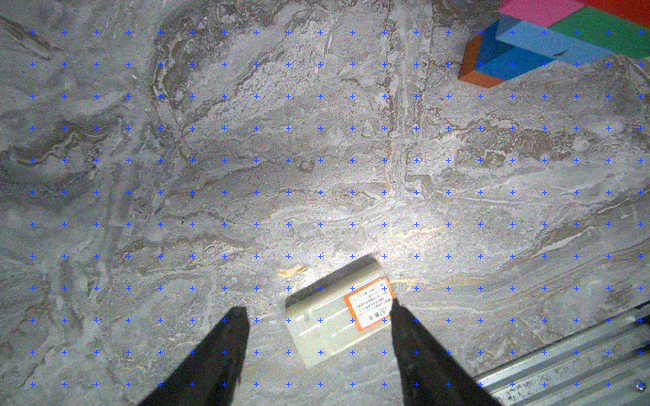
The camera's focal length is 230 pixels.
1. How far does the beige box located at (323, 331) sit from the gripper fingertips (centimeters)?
Estimated at 12.0 cm.
